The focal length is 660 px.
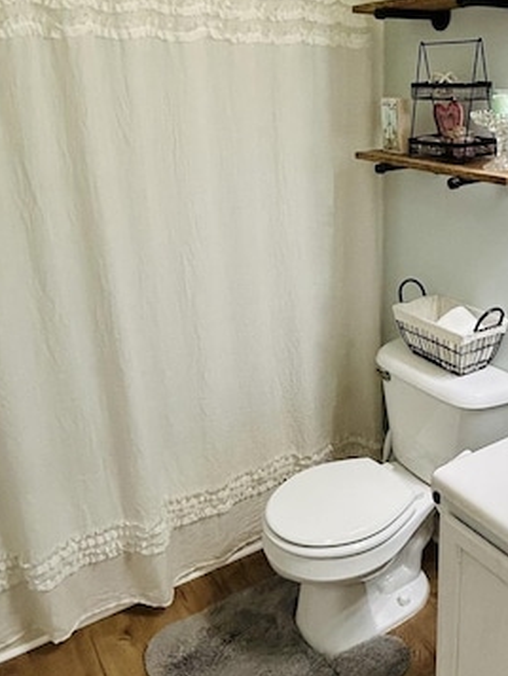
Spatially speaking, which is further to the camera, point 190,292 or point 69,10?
point 190,292

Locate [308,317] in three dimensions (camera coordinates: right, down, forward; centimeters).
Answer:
(18, -7, 209)

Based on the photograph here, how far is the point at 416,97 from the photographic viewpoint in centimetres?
175

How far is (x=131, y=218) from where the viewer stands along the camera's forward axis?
178 cm

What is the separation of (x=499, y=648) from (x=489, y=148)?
41.8 inches

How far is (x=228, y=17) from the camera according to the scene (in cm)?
172

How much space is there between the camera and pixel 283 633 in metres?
1.89

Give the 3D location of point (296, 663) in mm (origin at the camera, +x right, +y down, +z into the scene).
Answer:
(128, 827, 1794)

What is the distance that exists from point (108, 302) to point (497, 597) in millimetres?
1167

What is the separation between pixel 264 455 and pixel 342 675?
0.67 m

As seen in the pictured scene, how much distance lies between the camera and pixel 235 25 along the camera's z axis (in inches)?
68.3

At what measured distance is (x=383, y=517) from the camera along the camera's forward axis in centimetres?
166

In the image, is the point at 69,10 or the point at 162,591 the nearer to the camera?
the point at 69,10

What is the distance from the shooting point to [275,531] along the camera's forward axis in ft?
5.45

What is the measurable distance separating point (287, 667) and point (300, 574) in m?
0.32

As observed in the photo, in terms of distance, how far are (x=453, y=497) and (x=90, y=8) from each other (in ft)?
4.43

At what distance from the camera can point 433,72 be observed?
5.65 feet

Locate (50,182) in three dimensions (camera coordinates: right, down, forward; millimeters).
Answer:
(-468, -380, 1662)

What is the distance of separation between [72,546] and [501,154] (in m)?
1.52

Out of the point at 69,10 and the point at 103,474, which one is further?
the point at 103,474

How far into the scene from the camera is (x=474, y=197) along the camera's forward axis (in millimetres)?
1654
